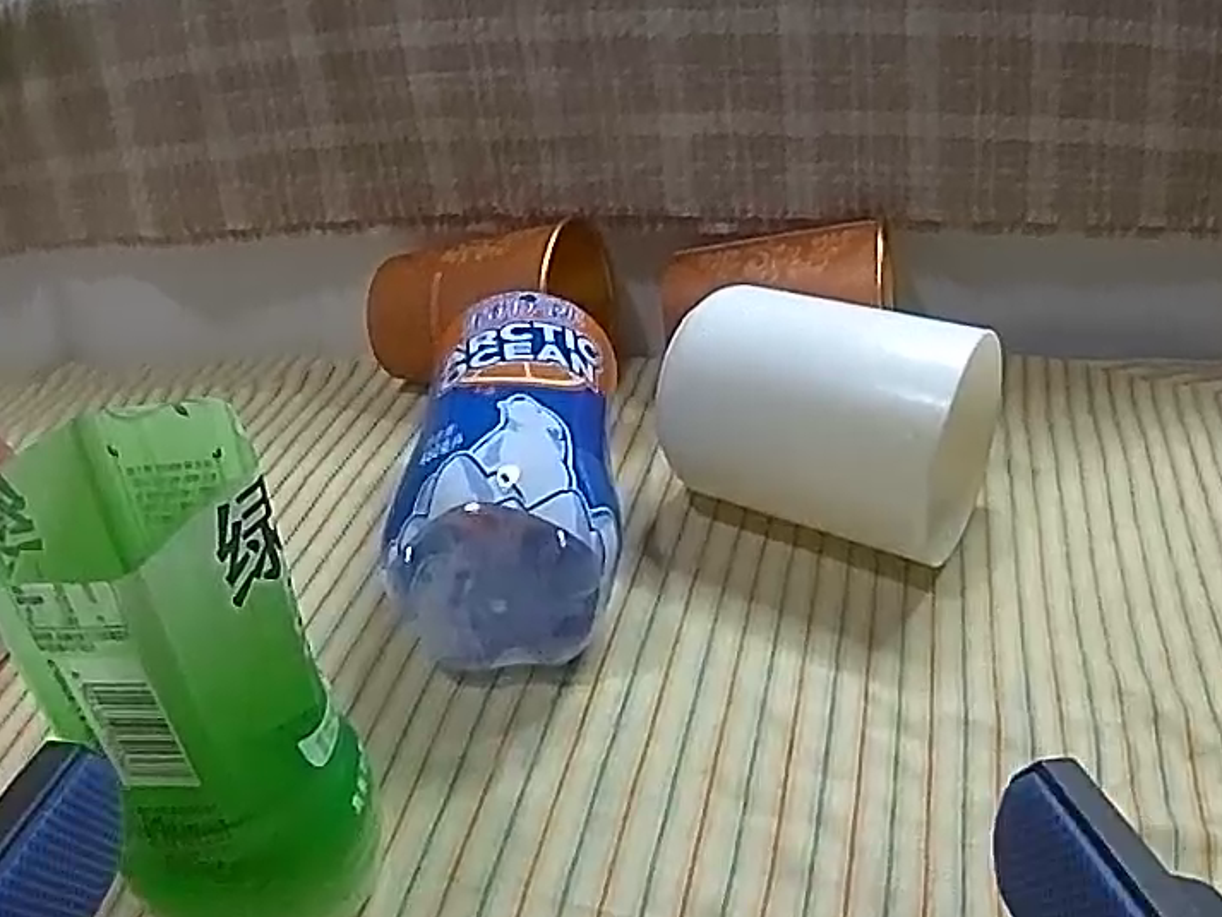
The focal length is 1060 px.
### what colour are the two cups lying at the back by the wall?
orange-brown

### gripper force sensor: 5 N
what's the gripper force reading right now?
5 N

### Let me know the depth of the blue bottle seen at (509, 506). Give it in meters.
0.27 meters

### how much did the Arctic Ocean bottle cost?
Can't tell the bottle's price from a photo.

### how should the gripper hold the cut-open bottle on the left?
gently, thin plastic can crush

### Which object, the white cup seen at (826, 420) or the green cut bottle seen at (184, 677), has more distance to the camera?
the white cup

